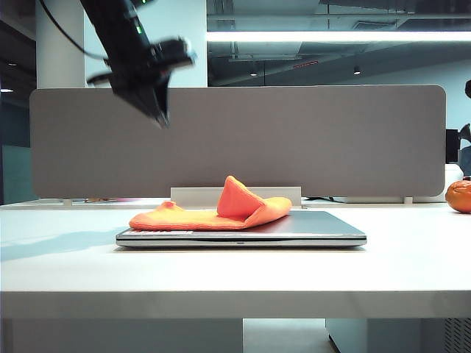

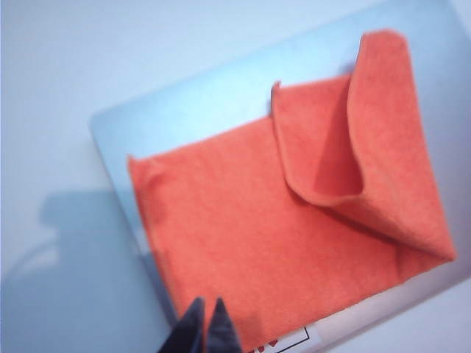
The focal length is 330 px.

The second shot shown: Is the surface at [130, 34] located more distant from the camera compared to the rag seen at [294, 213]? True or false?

true

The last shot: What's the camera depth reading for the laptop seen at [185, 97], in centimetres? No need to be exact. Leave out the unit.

27

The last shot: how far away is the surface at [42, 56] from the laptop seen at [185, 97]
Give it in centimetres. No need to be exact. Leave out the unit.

14

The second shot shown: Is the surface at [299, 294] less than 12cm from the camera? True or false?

false

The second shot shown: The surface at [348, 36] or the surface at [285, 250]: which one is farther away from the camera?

surface at [348, 36]

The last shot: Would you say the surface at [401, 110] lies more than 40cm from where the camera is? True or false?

false

